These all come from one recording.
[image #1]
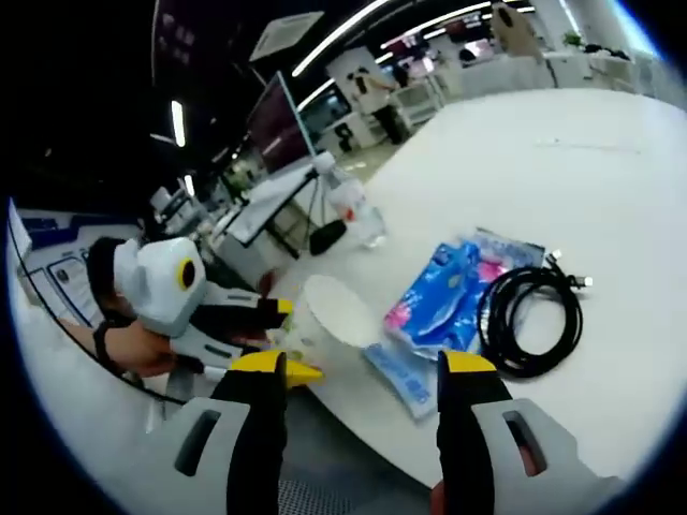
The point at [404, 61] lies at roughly 101.7 in from the camera.
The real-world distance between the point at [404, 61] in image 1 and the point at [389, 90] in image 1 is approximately 32.2 in.
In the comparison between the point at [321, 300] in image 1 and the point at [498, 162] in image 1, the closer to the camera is the point at [321, 300] in image 1.
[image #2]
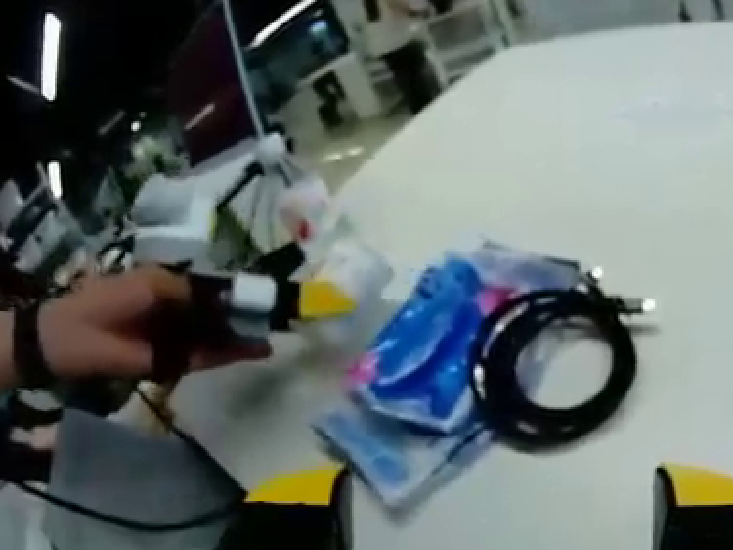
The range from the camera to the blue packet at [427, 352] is 10.6 in.
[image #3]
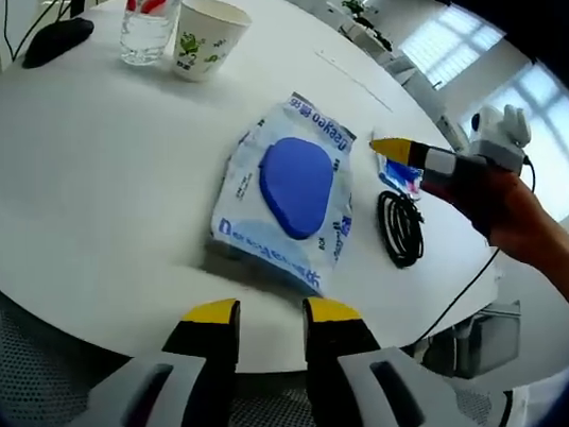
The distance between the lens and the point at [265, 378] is 4.9 in.
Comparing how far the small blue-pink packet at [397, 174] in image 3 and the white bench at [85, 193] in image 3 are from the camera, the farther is the small blue-pink packet.
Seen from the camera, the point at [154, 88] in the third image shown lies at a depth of 6.4 in.
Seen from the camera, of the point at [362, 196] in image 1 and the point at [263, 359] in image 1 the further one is the point at [362, 196] in image 1.
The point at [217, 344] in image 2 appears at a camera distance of 12.2 in.
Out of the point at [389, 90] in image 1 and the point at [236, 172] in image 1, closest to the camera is the point at [389, 90] in image 1.
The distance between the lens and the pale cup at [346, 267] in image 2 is 13.2 in.
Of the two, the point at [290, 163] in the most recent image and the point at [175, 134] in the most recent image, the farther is the point at [290, 163] in the most recent image.
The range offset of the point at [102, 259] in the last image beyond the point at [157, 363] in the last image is 1.9 in.
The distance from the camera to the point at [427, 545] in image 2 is 8.0 in.
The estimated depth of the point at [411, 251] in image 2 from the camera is 17.4 in.
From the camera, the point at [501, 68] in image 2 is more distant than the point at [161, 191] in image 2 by 22.9 in.
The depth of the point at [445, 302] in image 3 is 12.5 in.
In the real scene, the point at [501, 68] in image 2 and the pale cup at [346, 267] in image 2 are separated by 31.4 in, point to point.
